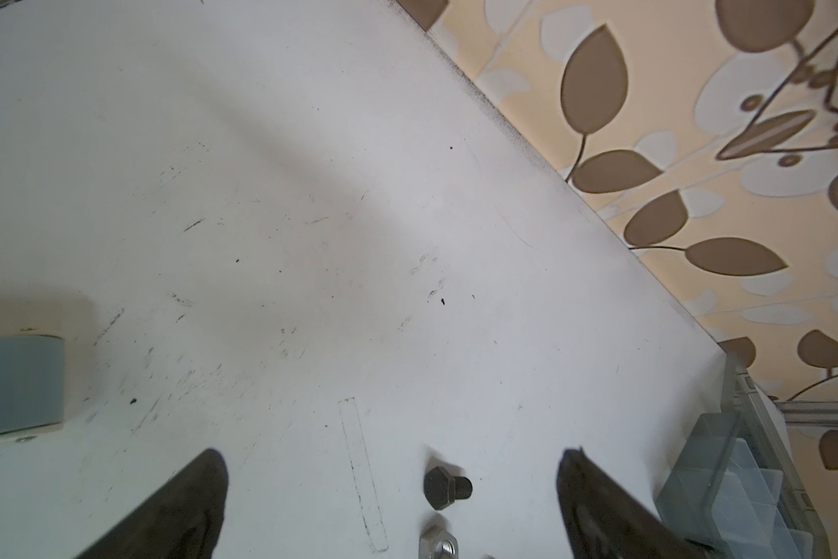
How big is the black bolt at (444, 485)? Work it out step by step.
Actual size ≈ 2.9 cm
Opposite edges: (425, 494), (463, 477)
Size in pixels = √((463 - 425)² + (494 - 477)²) = 42 px
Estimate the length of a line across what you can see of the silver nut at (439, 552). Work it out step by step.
Actual size ≈ 2.6 cm
Opposite edges: (419, 552), (457, 552)
Size in pixels = 457 - 419 = 38 px
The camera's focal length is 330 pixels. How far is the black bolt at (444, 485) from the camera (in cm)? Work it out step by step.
Depth = focal length × actual size / size in pixels = 330 × 2.9 / 42 = 22.8 cm
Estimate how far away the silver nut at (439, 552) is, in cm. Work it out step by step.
Depth = focal length × actual size / size in pixels = 330 × 2.6 / 38 = 22.6 cm
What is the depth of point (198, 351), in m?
0.190
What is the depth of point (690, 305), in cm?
56.2
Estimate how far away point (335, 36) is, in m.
0.319
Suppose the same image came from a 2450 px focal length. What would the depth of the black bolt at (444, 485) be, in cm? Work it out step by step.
Depth = focal length × actual size / size in pixels = 2450 × 2.9 / 42 = 169.2 cm
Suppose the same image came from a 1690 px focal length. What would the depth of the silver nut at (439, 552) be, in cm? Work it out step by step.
Depth = focal length × actual size / size in pixels = 1690 × 2.6 / 38 = 115.6 cm
